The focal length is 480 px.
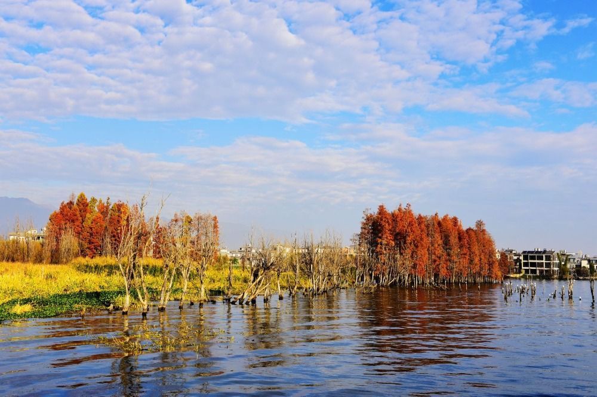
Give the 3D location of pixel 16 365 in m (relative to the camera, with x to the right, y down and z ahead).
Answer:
(-11.06, 6.57, 19.02)

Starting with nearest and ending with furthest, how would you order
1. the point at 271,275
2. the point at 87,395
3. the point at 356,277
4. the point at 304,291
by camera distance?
1. the point at 87,395
2. the point at 271,275
3. the point at 304,291
4. the point at 356,277

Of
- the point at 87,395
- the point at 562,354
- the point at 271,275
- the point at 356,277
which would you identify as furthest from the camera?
the point at 356,277

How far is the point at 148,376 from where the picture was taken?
57.6ft

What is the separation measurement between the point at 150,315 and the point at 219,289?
23.0m

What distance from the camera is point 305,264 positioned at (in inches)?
2479

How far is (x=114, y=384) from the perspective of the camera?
54.1 feet

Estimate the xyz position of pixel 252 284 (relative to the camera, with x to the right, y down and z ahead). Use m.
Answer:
(-4.02, 7.53, 42.62)

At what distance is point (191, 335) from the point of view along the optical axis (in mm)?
25922

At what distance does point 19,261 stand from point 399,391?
2426 inches

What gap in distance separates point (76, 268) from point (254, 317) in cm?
3535

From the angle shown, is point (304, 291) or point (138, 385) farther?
point (304, 291)

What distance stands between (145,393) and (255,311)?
78.0 feet

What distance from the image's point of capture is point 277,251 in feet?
145

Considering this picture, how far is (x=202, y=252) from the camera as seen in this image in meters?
38.6

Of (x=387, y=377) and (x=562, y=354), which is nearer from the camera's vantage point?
(x=387, y=377)

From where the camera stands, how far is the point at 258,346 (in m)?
24.3

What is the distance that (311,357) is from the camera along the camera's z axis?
2212cm

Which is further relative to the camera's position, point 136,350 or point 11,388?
point 136,350

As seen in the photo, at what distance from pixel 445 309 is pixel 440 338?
19.8m

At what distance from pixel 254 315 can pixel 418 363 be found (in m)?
17.8

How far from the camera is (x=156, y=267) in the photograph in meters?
66.7

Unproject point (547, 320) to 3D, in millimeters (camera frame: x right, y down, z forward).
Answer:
(19651, 9696, 38312)
